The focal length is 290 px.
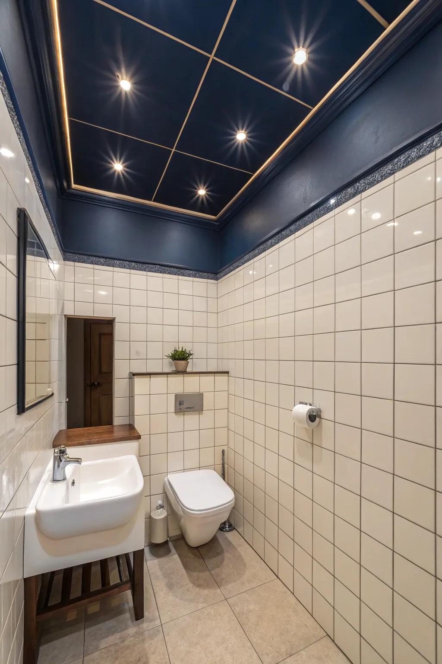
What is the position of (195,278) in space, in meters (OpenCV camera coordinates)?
(-0.25, -0.52, 2.87)

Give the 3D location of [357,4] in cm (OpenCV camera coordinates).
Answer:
(52, -126, 113)

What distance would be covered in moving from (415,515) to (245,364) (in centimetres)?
145

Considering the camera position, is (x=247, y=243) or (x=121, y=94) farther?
(x=247, y=243)

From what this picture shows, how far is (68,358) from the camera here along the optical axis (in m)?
2.67

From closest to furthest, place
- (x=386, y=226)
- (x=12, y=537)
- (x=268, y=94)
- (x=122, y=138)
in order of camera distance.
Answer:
(x=12, y=537) → (x=386, y=226) → (x=268, y=94) → (x=122, y=138)

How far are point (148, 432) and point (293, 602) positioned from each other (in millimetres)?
1413

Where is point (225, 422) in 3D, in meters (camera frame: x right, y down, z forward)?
(0.04, 0.82, 2.65)

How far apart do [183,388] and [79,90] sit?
2017mm

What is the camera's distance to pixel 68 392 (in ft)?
9.26

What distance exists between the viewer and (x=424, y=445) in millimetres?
1104

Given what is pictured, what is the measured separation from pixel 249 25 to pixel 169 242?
170 cm

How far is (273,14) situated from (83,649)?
2978mm

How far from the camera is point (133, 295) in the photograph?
2.59 metres

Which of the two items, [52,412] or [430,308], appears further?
[52,412]

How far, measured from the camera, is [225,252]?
2840 millimetres

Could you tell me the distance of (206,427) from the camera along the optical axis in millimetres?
2582

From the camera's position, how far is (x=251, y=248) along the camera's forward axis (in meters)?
2.35

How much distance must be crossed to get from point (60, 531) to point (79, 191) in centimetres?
230

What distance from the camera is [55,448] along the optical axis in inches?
65.8

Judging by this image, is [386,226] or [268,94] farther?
[268,94]

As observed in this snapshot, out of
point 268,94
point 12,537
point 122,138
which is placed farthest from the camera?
point 122,138

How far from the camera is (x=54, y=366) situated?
189 centimetres
